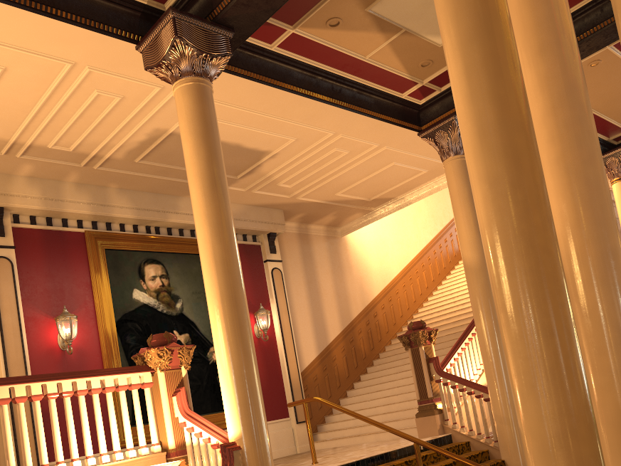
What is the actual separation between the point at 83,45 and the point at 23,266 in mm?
3868

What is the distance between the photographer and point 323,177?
11.4 m

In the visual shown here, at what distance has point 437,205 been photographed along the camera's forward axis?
57.8ft

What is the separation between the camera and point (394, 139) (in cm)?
1043

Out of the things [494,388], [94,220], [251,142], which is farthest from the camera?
[94,220]

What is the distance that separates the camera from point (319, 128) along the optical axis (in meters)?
9.60

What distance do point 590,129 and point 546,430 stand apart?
1846 mm

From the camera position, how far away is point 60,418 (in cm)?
895

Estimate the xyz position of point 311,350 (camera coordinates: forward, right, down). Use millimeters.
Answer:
(12810, 28, 2435)

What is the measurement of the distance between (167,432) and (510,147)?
179 inches

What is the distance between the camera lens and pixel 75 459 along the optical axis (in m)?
5.49

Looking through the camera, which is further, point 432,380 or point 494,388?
point 432,380

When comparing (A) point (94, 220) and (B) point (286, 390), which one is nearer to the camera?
(A) point (94, 220)

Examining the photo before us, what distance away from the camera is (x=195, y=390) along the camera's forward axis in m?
10.5

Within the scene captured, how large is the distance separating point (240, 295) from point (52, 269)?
17.2 ft

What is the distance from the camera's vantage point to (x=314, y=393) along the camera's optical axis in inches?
490

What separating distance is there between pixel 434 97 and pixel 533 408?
22.5 feet

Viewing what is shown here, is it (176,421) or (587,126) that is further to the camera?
(176,421)

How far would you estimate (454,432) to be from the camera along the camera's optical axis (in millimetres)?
8571

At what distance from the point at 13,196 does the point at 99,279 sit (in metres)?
1.65

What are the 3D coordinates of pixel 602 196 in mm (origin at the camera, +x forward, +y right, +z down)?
(3481, 1652, -216)

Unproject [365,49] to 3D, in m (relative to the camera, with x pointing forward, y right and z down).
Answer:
(7.65, 0.62, -2.08)

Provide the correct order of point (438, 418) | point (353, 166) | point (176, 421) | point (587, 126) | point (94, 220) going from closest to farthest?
point (587, 126)
point (176, 421)
point (438, 418)
point (94, 220)
point (353, 166)
